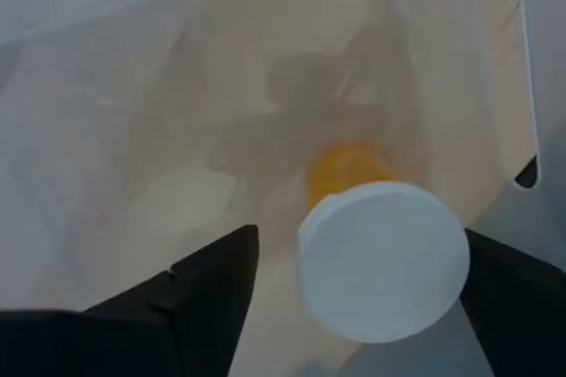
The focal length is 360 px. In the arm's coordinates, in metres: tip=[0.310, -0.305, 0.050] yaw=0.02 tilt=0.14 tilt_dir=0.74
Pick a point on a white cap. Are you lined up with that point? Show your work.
White cap: pixel (385, 248)
Spot straight below the gripper: (358, 244)
Gap right in the image ~ 0.003 m
Gap up in the image ~ 0.007 m
Image right, in the arm's axes = (cos(yaw), sin(yaw)) = (cos(0.02), sin(0.02)) = (1.000, 0.020)
Image up, in the arm's axes = (-sin(yaw), cos(yaw)) = (-0.020, 1.000)
Move = gap right * image right + gap up * image up = 0.003 * (1.000, 0.020) + 0.007 * (-0.020, 1.000) = (0.003, 0.007) m
Target = tip + move = (0.310, -0.305) + (0.003, 0.007) = (0.313, -0.298) m
Distance to move = sqrt(0.003**2 + 0.007**2) = 0.008 m
Lined up (within 0.02 m)? 0.008 < 0.02, so yes
